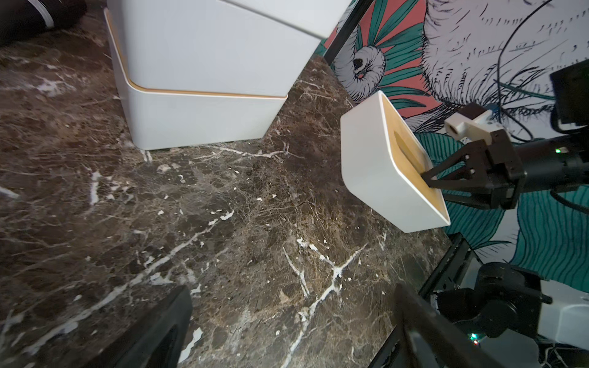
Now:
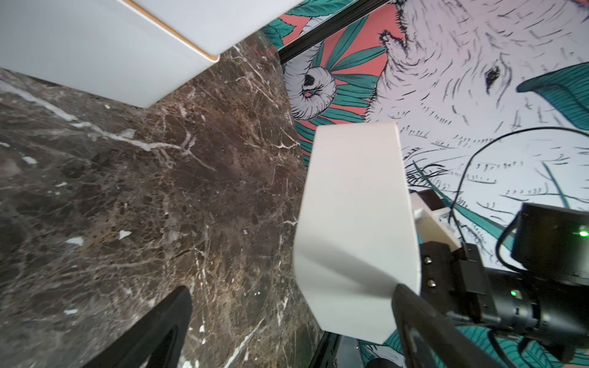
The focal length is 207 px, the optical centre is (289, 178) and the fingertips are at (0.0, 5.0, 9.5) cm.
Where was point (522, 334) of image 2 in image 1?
[584, 180]
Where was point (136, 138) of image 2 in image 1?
[263, 153]
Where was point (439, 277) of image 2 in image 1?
[478, 162]
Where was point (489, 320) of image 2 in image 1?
[516, 176]
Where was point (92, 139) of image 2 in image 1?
[250, 159]
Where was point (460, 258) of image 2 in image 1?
[491, 144]
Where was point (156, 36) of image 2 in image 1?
[258, 103]
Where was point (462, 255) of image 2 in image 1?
[494, 139]
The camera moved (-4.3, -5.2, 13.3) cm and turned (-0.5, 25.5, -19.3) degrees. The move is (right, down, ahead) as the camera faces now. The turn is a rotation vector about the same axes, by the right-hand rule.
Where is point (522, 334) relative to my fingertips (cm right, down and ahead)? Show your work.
Same point in image 1: (584, 180)
Lens distortion: small
Corrected for the turn = (584, 180) rotated by (0.5, -25.5, 19.3) degrees = (397, 230)
Shift in x = 397 − 522 = -125 px
Pixels from centre = 397 − 289 = 108 px
Depth = (focal length × move right − pixels from centre × move ahead) / shift = (207 × (-4.3) − 108 × 13.3) / (-125) = (-890.1 − 1436.4) / (-125) = -2326.5 / (-125) = 18.6 cm
Right of the camera ≈ 21.0 cm
Down from the camera ≈ 13.2 cm
Offset = (right, down, depth) − fingertips = (21.0, 13.2, 18.6) − (0.0, 5.0, 9.5) = (21.0, 8.2, 9.1) cm
Would the fingertips close on that exact spot? no
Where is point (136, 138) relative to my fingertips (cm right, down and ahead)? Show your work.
Same point in image 1: (263, 153)
Lens distortion: small
Corrected for the turn = (263, 153) rotated by (0.5, -25.5, 19.3) degrees = (171, 121)
Shift in x = 171 − 136 = 35 px
Pixels from centre = 171 − 289 = -118 px
Depth = (focal length × move right − pixels from centre × move ahead) / shift = (207 × (-4.3) − (-118) × 13.3) / 35 = (-890.1 − (-1569.4)) / 35 = 679.3 / 35 = 19.4 cm
Right of the camera ≈ -14.3 cm
Down from the camera ≈ -3.5 cm
Offset = (right, down, depth) − fingertips = (-14.3, -3.5, 19.4) − (0.0, 5.0, 9.5) = (-14.3, -8.5, 9.9) cm
Would the fingertips close on that exact spot? no
